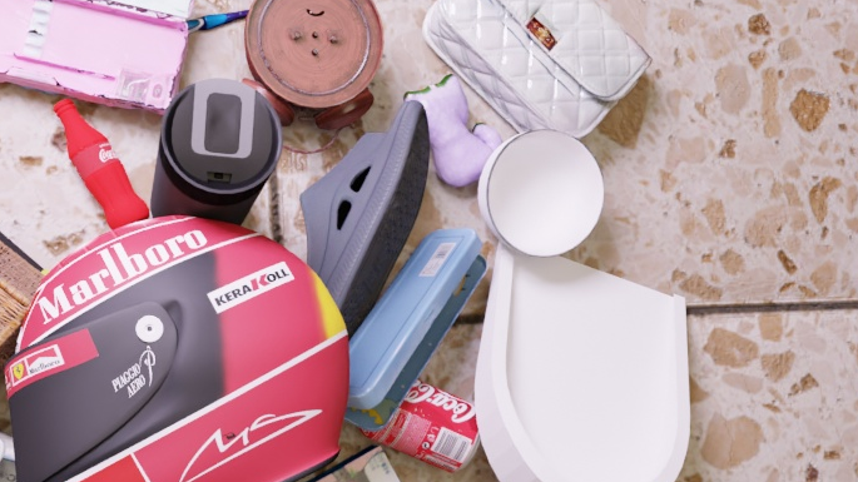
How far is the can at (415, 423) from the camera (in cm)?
100.0
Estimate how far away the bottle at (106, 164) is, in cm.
96.7
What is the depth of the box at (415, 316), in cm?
99.0
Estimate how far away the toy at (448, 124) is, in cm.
105.1
